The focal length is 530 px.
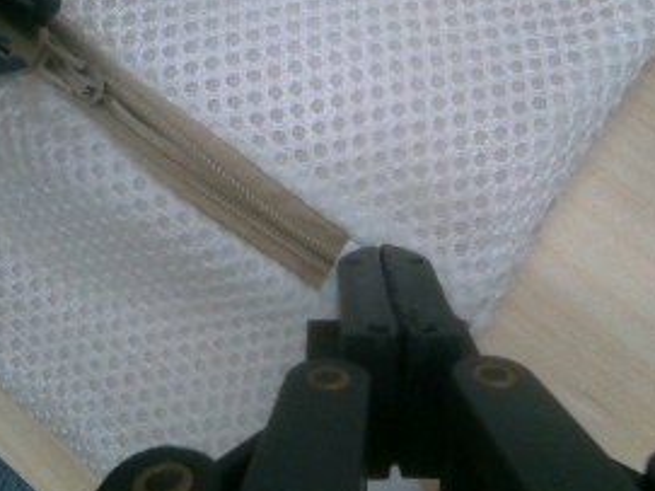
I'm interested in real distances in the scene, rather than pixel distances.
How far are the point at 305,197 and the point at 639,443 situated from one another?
8.8 centimetres

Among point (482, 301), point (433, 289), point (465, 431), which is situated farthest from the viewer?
point (482, 301)

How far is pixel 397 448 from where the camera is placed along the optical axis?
69 mm

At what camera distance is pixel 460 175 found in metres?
0.109

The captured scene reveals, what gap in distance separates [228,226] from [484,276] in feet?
0.179

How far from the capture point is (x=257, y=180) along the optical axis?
0.114 meters

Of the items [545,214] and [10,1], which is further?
[545,214]

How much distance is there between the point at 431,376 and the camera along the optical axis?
0.066 metres

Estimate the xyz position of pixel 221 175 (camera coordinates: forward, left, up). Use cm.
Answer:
(11.4, 2.3, 1.5)

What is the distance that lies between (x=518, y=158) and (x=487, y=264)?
0.023 metres

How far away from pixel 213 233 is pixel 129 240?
0.063ft

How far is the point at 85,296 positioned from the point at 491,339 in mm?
90

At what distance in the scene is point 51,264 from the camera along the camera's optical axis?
4.65 inches

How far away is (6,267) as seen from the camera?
0.119 meters

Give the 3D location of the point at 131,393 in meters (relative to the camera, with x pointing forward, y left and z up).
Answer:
(0.113, 0.042, -0.032)

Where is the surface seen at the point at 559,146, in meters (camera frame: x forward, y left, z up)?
(0.108, -0.048, 0.020)

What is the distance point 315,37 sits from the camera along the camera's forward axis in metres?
0.117

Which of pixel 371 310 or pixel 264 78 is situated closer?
pixel 371 310

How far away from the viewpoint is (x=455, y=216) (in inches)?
4.26

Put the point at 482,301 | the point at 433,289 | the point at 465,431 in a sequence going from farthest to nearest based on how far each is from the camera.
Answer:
the point at 482,301, the point at 433,289, the point at 465,431

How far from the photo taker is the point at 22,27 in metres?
0.082

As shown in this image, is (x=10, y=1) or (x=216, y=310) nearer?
(x=10, y=1)

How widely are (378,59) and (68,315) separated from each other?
0.089 metres
